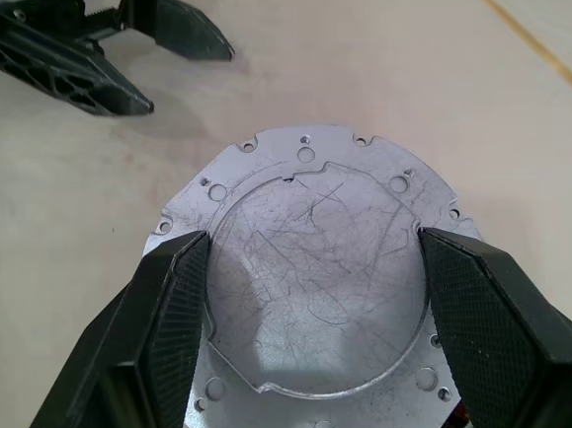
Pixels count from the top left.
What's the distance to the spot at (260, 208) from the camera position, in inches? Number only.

4.1

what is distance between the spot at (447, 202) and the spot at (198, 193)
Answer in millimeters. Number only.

68

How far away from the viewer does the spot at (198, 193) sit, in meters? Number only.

0.107

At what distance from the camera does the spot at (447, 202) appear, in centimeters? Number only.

10.7

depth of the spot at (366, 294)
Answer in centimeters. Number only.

9.8

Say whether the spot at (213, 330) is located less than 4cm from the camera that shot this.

no

